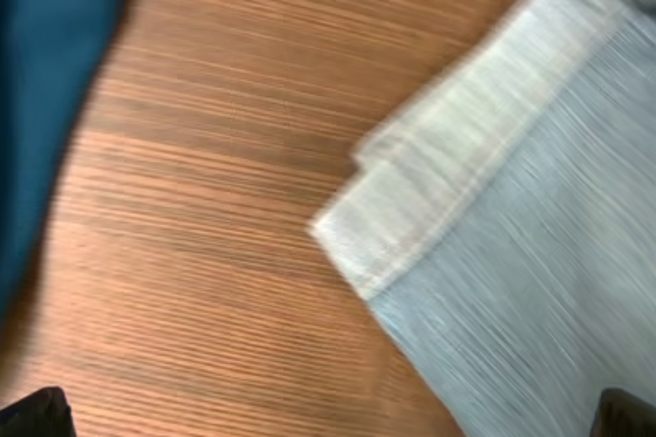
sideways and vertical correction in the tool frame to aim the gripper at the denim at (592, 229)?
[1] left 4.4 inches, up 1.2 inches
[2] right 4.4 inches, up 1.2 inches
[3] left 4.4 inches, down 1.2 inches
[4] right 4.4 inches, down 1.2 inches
4
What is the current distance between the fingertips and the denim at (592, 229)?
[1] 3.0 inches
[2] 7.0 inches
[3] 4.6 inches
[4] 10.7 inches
2
